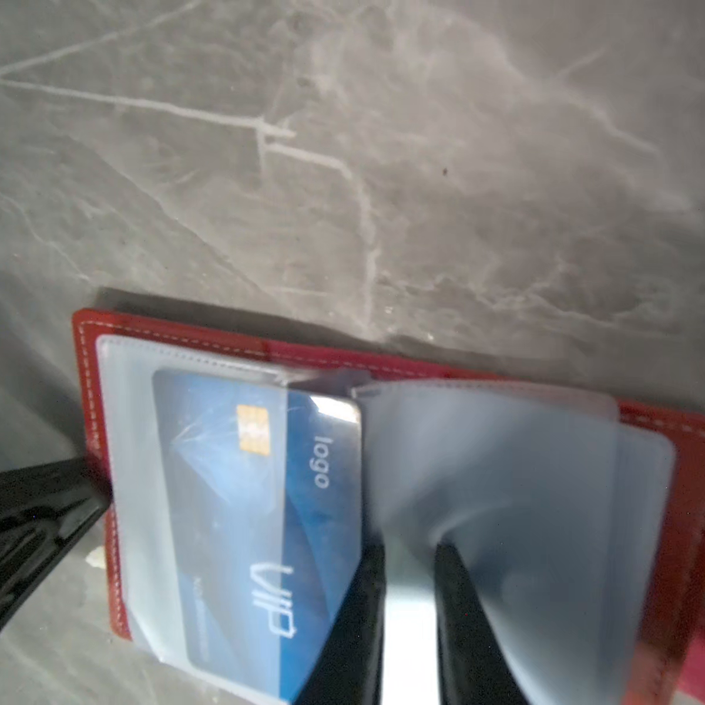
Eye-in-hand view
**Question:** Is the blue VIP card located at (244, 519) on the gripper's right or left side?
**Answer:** I'm going with left.

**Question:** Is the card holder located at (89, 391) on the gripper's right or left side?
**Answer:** I'm going with left.

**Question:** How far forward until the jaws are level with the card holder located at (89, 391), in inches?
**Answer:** Approximately 1.2 in.

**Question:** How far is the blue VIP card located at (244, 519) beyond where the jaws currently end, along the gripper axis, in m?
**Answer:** About 0.008 m, forward only.

